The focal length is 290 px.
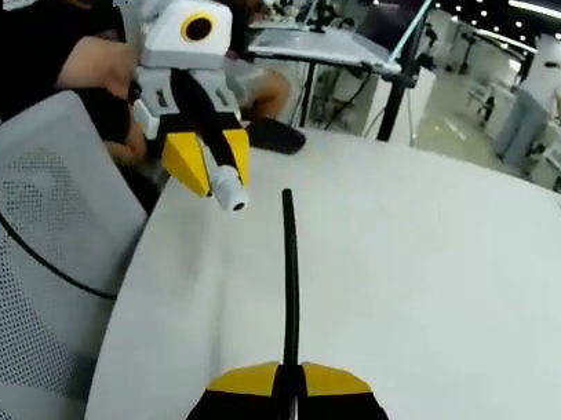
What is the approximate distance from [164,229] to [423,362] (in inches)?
11.24

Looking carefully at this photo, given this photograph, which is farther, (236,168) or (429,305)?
(429,305)

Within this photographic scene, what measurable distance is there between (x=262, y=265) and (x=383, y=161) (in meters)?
0.310

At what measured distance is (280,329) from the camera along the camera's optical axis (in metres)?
0.225

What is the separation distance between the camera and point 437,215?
1.247ft

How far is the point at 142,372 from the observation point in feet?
0.575

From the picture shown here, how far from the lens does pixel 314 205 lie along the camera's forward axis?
35.3 centimetres

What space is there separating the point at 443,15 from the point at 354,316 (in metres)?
6.258

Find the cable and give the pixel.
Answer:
[290, 280]

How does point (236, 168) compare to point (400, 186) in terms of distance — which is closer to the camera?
point (236, 168)

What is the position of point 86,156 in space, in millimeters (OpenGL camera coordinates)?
(-185, 53, -231)

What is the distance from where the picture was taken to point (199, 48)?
0.213 meters

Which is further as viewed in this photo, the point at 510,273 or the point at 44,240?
the point at 510,273

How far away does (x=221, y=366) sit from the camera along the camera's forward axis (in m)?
0.192

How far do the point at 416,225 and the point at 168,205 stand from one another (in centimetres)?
31.0

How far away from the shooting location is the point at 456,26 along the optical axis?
13.254 ft

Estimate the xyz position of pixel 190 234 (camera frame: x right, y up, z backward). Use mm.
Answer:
(-92, -25, -289)

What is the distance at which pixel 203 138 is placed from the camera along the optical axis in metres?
0.230
